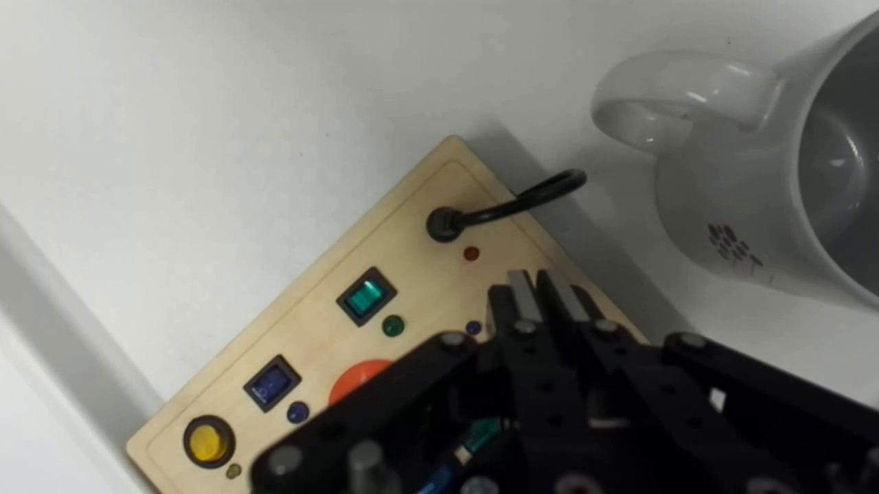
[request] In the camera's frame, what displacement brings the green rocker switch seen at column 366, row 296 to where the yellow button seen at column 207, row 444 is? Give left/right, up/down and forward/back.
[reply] 0.068 m left, 0.063 m down, 0.013 m forward
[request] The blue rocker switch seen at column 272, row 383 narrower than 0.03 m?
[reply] yep
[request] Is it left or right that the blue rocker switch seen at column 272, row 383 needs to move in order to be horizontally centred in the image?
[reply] right
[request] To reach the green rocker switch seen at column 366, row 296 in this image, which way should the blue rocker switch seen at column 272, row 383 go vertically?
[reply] up
